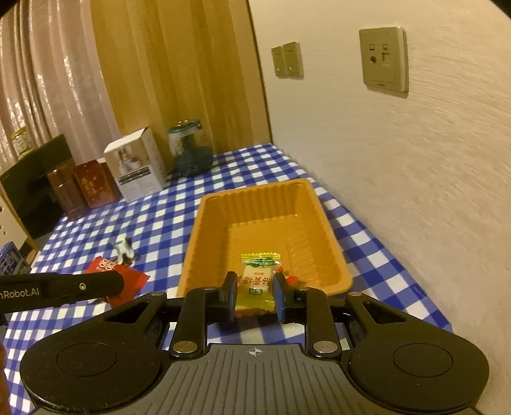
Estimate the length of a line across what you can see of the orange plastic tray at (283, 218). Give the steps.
Actual size ≈ 21.7 cm
Edge pixels: (190, 237), (335, 236)
Size in pixels = √((335 − 190)² + (237 − 236)²) = 145 px
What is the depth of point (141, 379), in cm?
4.1
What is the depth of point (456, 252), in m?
0.20
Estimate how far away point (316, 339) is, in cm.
6.1
